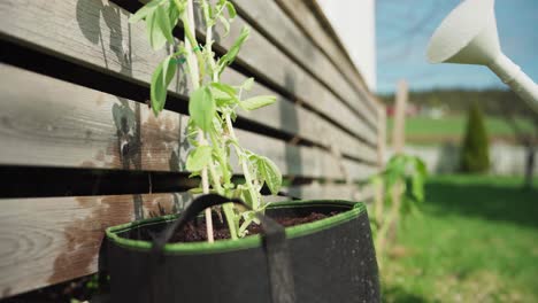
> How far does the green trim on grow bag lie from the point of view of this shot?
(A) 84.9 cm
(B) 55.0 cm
A
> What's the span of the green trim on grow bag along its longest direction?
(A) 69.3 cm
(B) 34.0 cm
B
